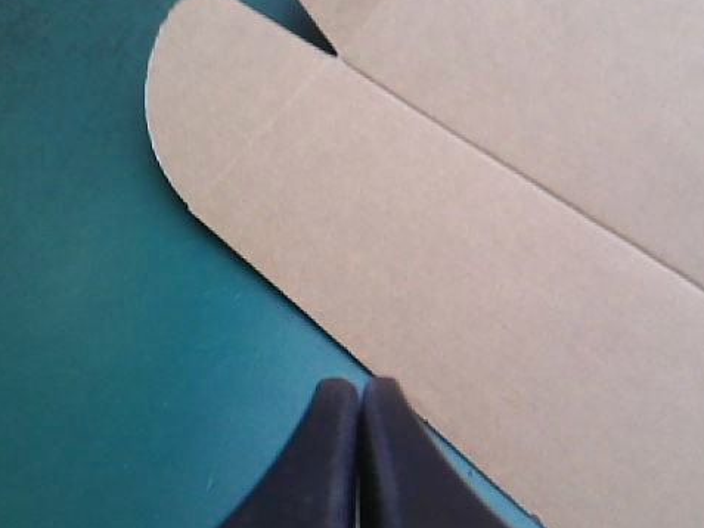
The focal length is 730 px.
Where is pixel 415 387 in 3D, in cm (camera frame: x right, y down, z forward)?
(2.4, 4.6, 27.7)

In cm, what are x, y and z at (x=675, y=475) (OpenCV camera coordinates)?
(11.0, 7.2, 25.5)

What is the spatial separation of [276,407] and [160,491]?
5.0cm

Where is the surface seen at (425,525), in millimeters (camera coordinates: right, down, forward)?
(8, 27, 78)

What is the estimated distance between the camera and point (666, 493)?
252mm

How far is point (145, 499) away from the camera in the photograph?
0.853 ft

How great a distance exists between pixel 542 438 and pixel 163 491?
136 millimetres

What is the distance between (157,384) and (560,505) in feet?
0.504

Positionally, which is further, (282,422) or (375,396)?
(282,422)

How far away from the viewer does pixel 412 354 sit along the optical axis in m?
0.285

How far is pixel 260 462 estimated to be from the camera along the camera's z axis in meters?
0.266

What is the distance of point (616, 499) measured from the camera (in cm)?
25.1

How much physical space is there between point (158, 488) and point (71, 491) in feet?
0.101

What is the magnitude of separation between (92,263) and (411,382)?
149 millimetres

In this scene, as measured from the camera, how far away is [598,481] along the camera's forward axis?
255mm

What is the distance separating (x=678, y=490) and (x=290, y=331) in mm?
150

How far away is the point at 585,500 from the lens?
25.2 cm

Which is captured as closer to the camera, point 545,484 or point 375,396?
point 375,396

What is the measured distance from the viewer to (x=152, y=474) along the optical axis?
265 millimetres

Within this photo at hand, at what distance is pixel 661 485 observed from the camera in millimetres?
253

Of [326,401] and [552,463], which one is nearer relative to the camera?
[326,401]
